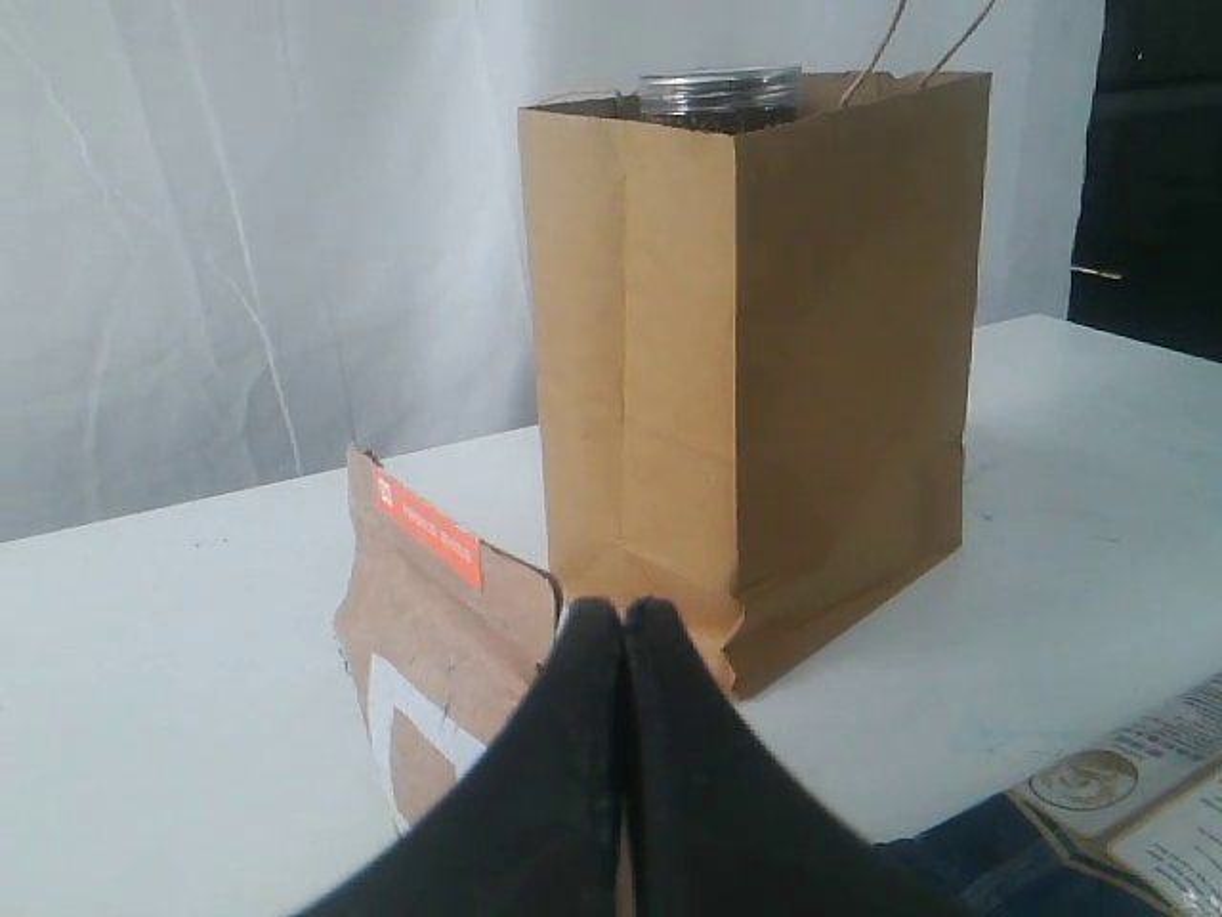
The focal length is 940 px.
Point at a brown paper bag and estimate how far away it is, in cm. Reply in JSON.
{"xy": [757, 297], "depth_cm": 35.6}
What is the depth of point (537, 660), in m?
0.241
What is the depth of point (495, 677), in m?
0.268
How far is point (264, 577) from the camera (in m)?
0.588
